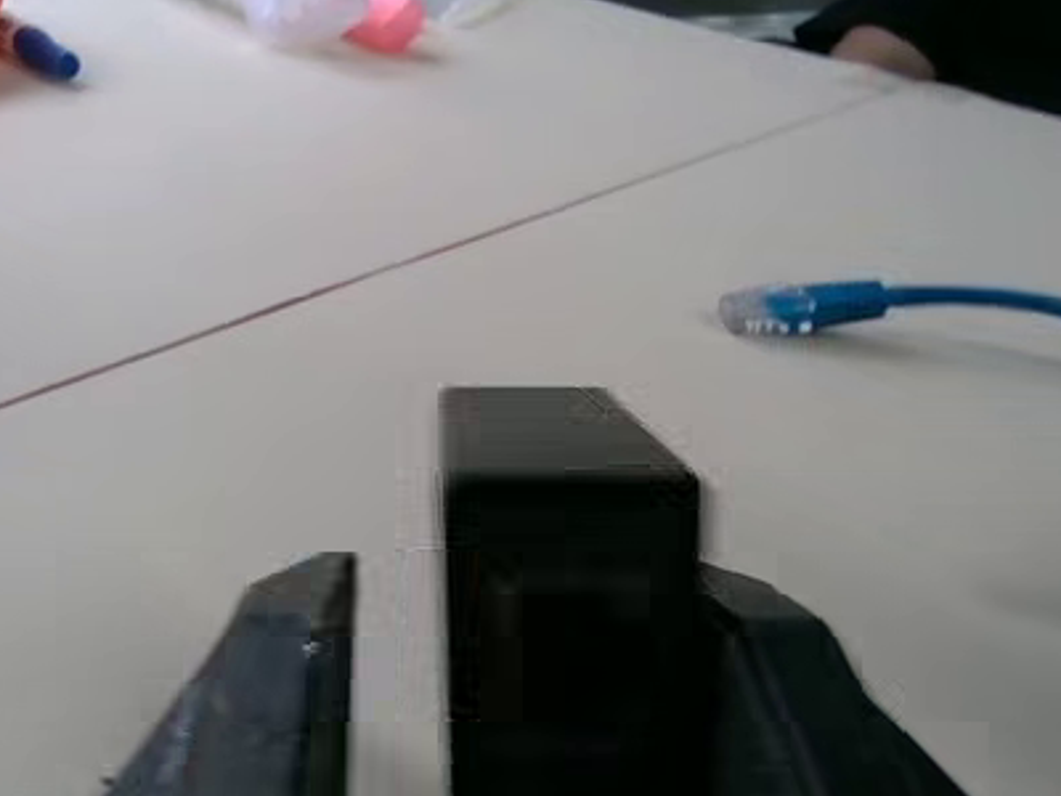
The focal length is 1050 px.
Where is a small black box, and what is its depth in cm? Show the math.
Position in the image: (571, 749)
Endpoints: (449, 762), (703, 755)
Apparent size = √((703 − 449)² + (762 − 755)²) = 254 px
True size ≈ 1.9 cm
Depth = focal length × true size ÷ apparent size = 1050 × 1.9 ÷ 254 = 7.9 cm
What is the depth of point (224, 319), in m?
0.259
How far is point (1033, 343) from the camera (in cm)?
29.0
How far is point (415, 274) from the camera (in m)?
0.294
